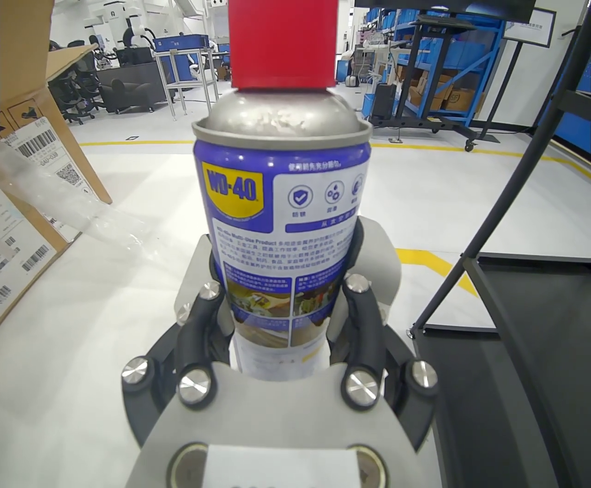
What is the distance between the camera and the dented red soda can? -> not in frame
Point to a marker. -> not in this picture
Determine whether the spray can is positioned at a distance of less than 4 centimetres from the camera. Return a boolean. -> false
